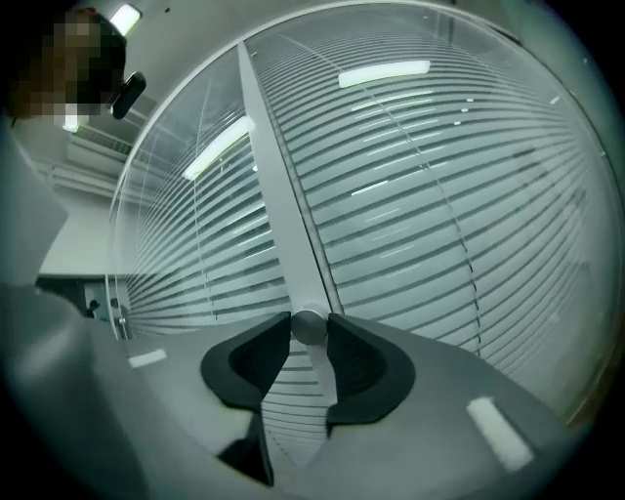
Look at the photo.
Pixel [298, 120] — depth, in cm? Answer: 18
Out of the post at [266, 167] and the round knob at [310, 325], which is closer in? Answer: round knob
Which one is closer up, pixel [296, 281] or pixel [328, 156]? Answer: pixel [296, 281]
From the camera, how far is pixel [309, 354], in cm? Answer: 12
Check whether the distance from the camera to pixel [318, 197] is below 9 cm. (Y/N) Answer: N
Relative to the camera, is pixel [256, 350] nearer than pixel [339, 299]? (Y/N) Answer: Y
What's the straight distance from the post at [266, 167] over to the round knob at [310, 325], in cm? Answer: 16
